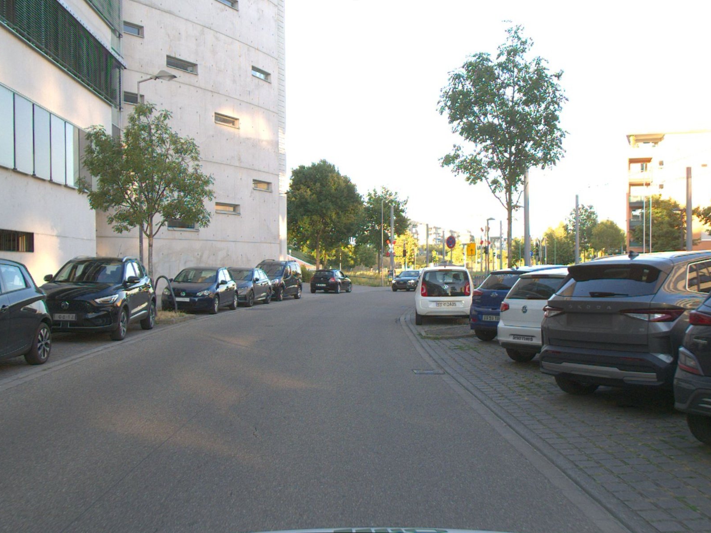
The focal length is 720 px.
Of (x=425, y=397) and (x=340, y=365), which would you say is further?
(x=340, y=365)

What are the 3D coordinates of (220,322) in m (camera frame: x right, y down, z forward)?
(-3.75, 1.48, 19.92)

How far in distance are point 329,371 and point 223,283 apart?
533 inches

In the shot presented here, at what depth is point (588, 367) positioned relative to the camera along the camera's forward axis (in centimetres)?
778

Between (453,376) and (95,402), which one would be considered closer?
(95,402)

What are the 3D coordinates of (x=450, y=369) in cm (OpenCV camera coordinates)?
(150, 154, 1132)

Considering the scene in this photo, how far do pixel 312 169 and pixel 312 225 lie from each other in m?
5.92

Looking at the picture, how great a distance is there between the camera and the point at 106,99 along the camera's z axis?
1162 inches

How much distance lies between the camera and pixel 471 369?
1131 cm

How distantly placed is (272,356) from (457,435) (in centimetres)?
619

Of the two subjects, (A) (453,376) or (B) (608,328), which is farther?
(A) (453,376)

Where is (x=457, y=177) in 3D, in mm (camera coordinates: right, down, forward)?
(2565, -2139, 18100)

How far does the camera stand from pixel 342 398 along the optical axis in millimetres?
8635

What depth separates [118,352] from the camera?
42.0 ft

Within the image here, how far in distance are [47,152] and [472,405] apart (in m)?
19.7

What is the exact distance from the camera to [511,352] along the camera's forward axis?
11.7m

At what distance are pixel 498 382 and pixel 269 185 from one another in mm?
34798

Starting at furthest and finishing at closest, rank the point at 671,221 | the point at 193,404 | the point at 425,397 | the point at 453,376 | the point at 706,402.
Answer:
the point at 671,221
the point at 453,376
the point at 425,397
the point at 193,404
the point at 706,402

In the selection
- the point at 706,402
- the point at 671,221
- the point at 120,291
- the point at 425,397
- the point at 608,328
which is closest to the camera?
the point at 706,402

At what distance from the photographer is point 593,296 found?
7757 millimetres

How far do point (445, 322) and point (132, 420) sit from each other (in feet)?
43.6

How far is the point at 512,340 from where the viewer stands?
36.3 feet

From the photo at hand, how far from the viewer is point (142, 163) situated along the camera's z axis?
60.7 ft
